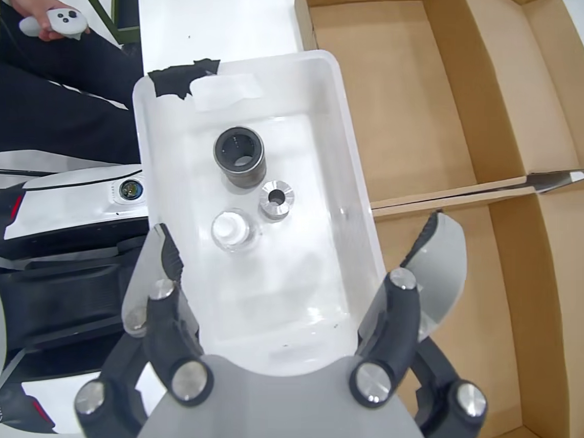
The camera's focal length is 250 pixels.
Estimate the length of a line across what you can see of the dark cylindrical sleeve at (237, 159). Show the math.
True size ~ 4.9 cm
Edges: (223, 171), (262, 141)
Size in the image = sqrt((262 - 223)**2 + (171 - 141)**2) = 49 px
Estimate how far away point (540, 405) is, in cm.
26.7
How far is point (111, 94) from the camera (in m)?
0.603
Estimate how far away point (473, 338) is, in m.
0.303
